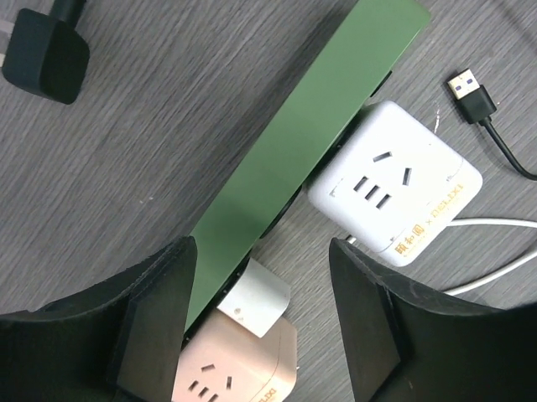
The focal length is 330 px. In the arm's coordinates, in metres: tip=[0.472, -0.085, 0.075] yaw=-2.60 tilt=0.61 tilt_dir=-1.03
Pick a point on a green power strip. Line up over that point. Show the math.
Green power strip: at (379, 28)
Spot straight below the gripper: (262, 238)
Error right in the image ≈ 0.047 m
Error up in the image ≈ 0.090 m
Image right, in the arm's axes = (cos(yaw), sin(yaw)) = (cos(-2.60), sin(-2.60)) = (-0.857, -0.516)
Image up, in the arm's axes = (-sin(yaw), cos(yaw)) = (0.516, -0.857)
Move = error right · image right + error up · image up = 0.047 · (-0.857, -0.516) + 0.090 · (0.516, -0.857) = (0.006, -0.101) m
Target = tip + move = (0.472, -0.085) + (0.006, -0.101) = (0.478, -0.186) m
Distance to move = √(0.006² + (-0.101)²) = 0.101 m
Already lined up (within 0.02 m)? 0.101 ≥ 0.02, so no
